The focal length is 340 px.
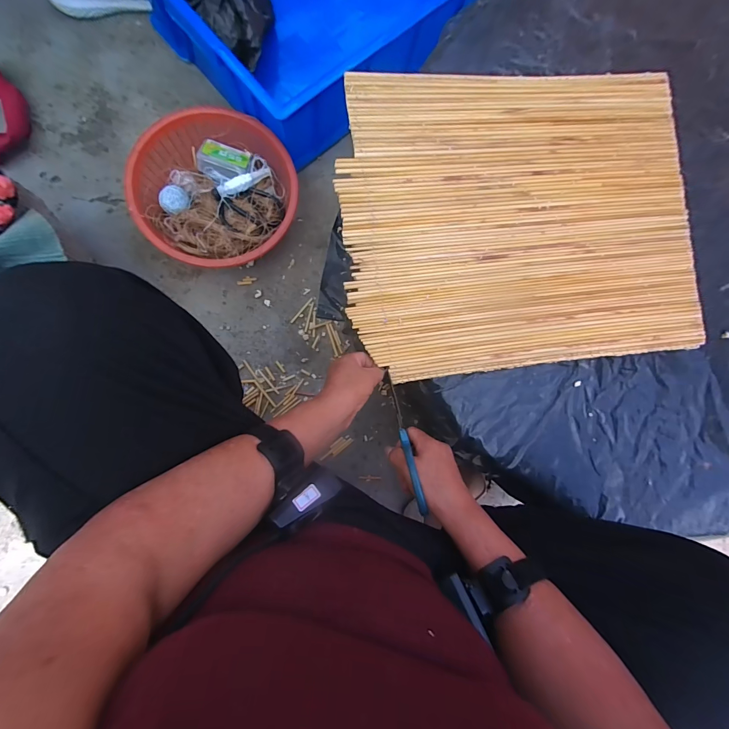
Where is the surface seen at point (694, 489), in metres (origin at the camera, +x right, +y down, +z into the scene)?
(0.500, 0.190, 0.523)

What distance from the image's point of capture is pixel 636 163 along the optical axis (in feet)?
1.665

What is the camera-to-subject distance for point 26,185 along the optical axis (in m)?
0.632

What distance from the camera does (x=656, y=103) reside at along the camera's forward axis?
519mm

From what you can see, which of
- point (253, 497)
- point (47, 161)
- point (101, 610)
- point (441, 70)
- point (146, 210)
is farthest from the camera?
point (47, 161)

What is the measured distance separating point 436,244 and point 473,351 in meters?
0.156

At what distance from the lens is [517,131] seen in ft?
1.616

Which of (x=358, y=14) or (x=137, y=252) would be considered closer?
(x=137, y=252)

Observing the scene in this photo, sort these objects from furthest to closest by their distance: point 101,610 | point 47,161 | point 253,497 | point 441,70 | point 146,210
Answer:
point 47,161 → point 146,210 → point 441,70 → point 253,497 → point 101,610

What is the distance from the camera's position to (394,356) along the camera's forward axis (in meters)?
0.470

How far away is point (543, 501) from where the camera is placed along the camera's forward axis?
20.32 inches

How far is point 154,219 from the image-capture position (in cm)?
58.2

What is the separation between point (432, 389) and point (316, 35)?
0.832 metres

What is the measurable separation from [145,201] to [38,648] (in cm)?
62.6

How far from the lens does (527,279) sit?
48.8 centimetres

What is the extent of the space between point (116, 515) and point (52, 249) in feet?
1.362

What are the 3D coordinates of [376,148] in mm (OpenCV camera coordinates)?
(17, -296, 471)

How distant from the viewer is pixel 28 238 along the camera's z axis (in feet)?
1.427

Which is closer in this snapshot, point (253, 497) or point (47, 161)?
point (253, 497)

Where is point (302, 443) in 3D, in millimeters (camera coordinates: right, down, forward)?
(-61, 79, 341)

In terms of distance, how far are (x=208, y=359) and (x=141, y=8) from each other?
32.05 inches

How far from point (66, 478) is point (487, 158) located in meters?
0.588

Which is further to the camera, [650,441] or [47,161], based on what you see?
[47,161]
